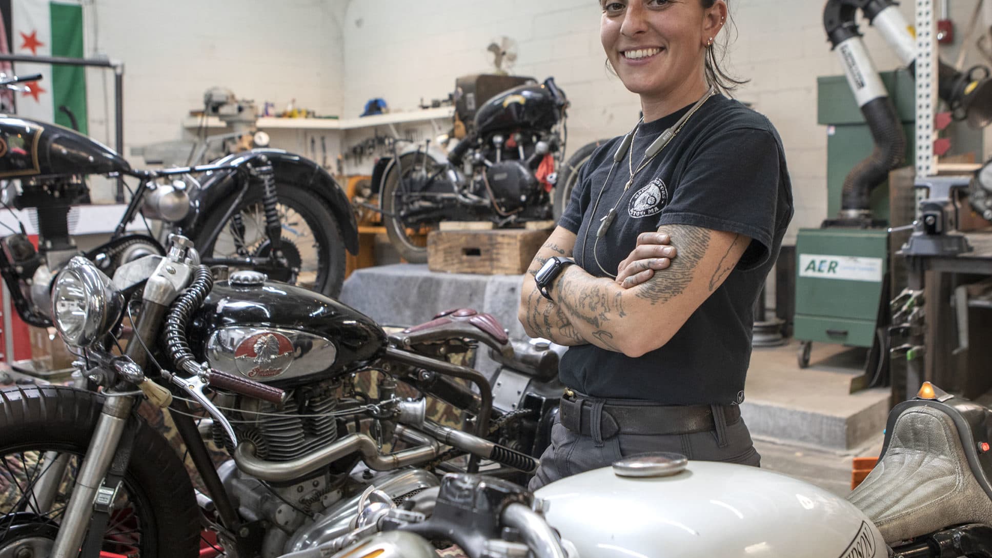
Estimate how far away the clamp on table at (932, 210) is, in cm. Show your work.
Edges: (936, 175), (936, 255)
Actual size ≈ 25.6 cm
Apparent size = 255 - 175 = 80 px
Focal length ≈ 850 px
Distance = focal length × actual size / apparent size = 850 × 25.6 / 80 = 272.0 cm
